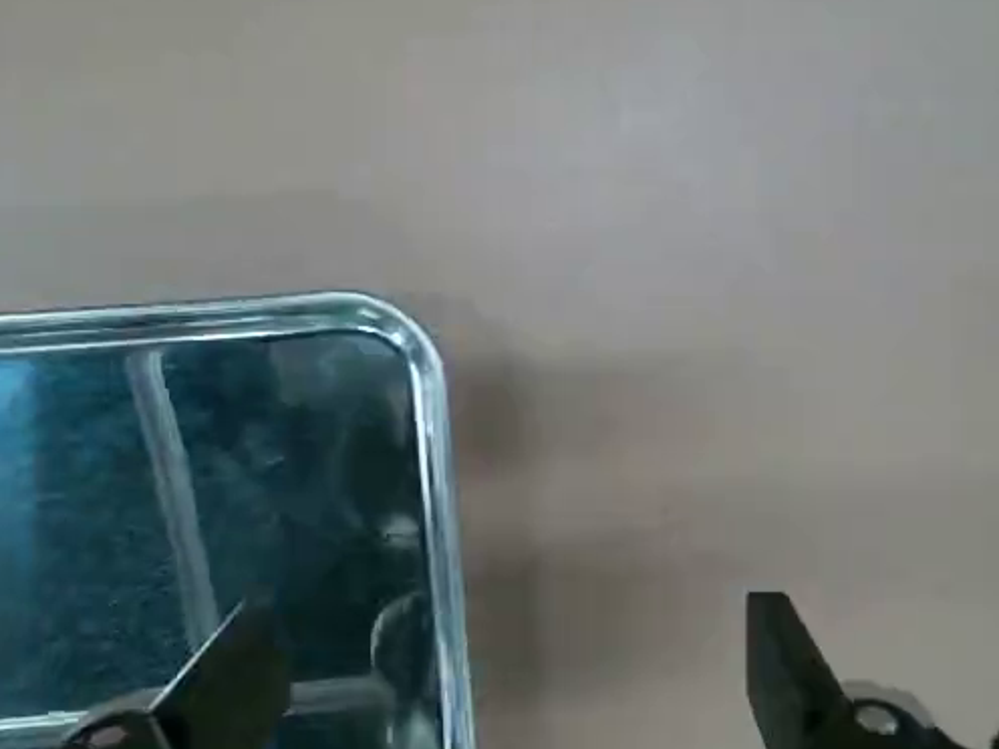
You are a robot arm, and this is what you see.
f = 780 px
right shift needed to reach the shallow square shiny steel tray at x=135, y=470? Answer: nope
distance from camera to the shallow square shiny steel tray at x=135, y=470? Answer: about 225 mm
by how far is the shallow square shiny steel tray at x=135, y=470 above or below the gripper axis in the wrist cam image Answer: up: 5 mm
